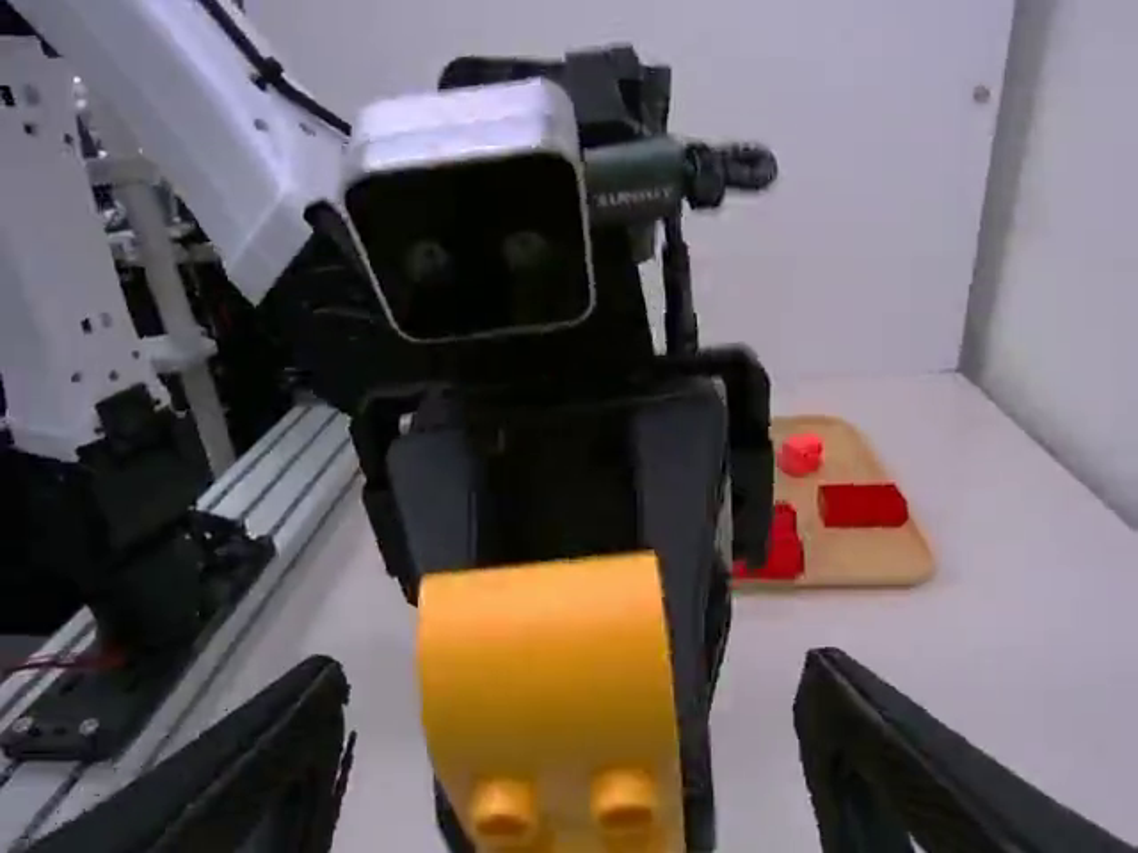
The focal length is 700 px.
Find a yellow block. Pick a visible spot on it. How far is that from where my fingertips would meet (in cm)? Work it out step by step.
Where the fingertips would meet: pixel (576, 690), depth ≈ 9.5 cm
Yellow block: pixel (543, 658), depth ≈ 8.5 cm
Ahead = object depth - fingertip depth = 8.5 - 9.5 = -1.0 cm
Right of the fingertips ≈ -0.4 cm
Down from the fingertips ≈ -0.8 cm
Straight-line distance = √(ahead² + right² + down²) = √((-1.0)² + (-0.4)² + (-0.8)²) = 1.3 cm
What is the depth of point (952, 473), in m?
0.64
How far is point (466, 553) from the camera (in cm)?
13.3
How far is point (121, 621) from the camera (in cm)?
42.6
